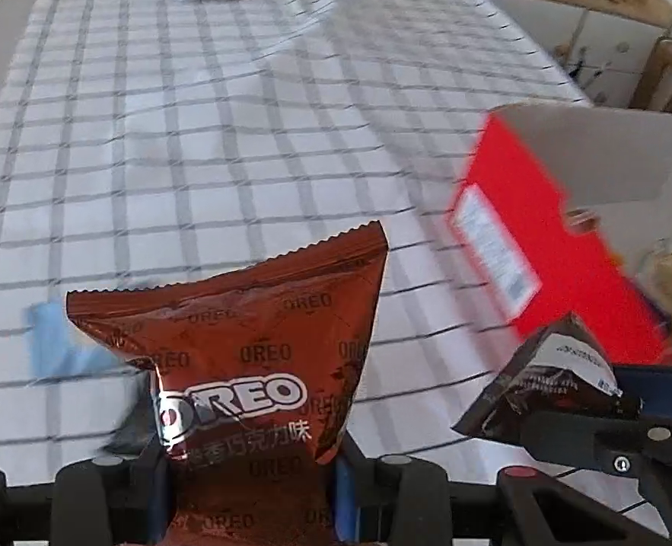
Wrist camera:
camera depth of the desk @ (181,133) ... 0.473 m.
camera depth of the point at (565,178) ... 0.479 m.
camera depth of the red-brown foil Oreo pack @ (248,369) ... 0.123 m.
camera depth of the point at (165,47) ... 0.578 m.
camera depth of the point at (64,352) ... 0.313 m.
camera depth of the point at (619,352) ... 0.307 m.
